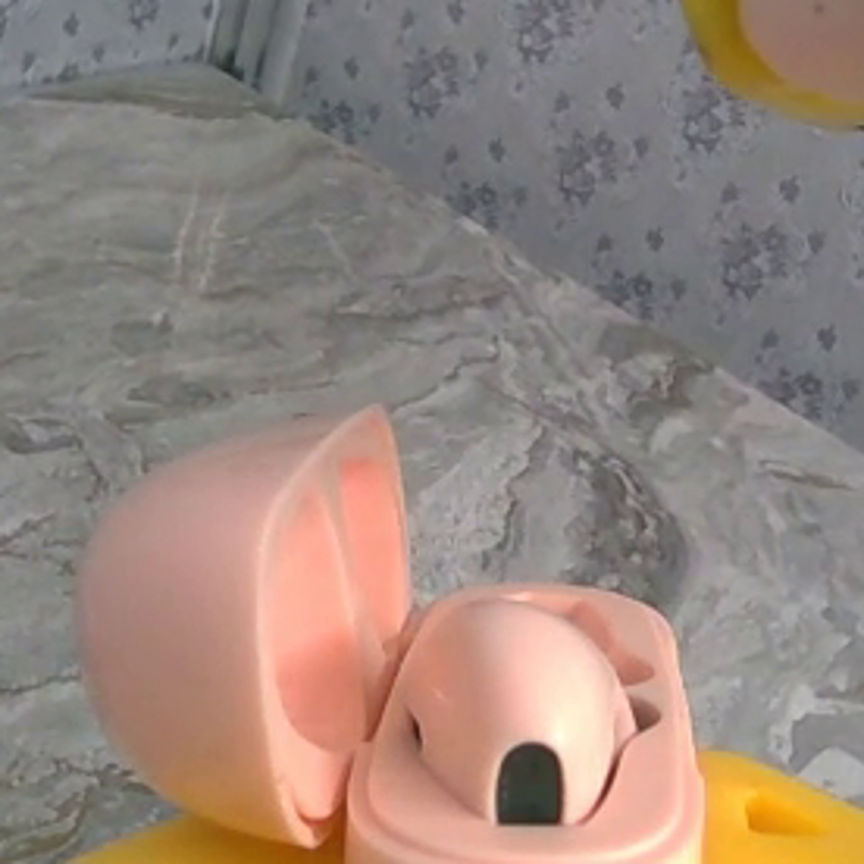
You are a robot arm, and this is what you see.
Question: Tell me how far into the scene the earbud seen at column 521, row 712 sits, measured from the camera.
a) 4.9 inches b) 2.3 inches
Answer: b)

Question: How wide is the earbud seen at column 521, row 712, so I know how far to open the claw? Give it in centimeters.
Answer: 1.2 centimeters

